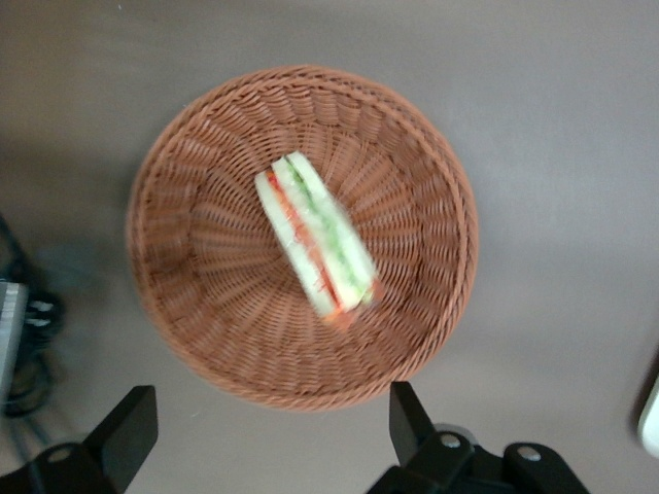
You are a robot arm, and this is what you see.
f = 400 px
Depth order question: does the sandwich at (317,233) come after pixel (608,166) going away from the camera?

No.

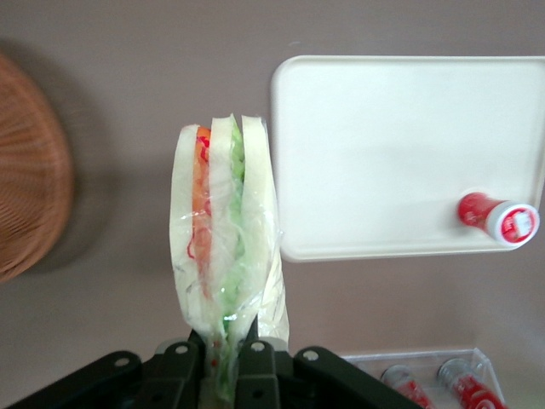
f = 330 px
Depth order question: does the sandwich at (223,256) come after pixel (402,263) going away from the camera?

No.

